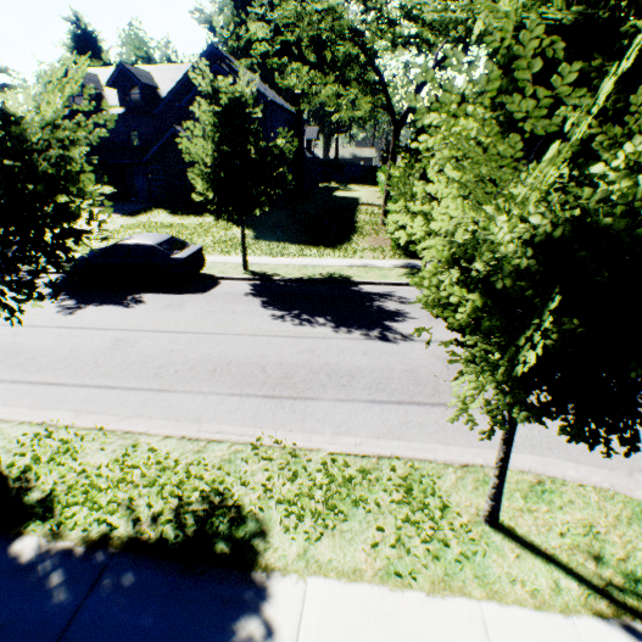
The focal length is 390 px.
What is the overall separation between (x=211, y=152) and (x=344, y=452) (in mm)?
11514

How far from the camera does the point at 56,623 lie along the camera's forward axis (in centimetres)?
388

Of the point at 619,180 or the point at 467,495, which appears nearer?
the point at 619,180

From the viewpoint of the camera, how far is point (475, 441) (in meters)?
6.51

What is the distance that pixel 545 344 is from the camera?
2925 millimetres

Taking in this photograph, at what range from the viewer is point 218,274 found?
1508cm

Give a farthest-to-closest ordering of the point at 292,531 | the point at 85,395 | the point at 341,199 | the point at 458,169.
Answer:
the point at 341,199
the point at 85,395
the point at 292,531
the point at 458,169

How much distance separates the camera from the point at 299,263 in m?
16.6

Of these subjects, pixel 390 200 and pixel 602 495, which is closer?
pixel 602 495

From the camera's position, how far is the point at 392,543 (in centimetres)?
465

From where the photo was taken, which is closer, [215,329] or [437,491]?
[437,491]

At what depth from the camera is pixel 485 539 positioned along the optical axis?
15.7 feet

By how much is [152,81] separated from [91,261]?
25401mm

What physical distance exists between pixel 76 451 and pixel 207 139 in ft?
34.6

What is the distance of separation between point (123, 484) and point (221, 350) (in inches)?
167

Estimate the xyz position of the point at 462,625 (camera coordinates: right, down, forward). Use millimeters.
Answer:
(1351, 2910, 3941)

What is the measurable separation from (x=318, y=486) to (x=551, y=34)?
5.38m

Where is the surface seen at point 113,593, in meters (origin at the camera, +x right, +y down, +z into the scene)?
(-2.16, 2.82, 4.14)

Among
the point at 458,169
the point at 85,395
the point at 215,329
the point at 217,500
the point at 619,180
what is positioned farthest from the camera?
the point at 215,329

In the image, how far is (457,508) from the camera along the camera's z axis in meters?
5.17

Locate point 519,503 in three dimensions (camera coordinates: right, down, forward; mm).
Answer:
(2561, 2345, 5250)

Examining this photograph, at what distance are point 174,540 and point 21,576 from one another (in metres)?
1.59

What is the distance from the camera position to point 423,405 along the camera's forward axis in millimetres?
7412
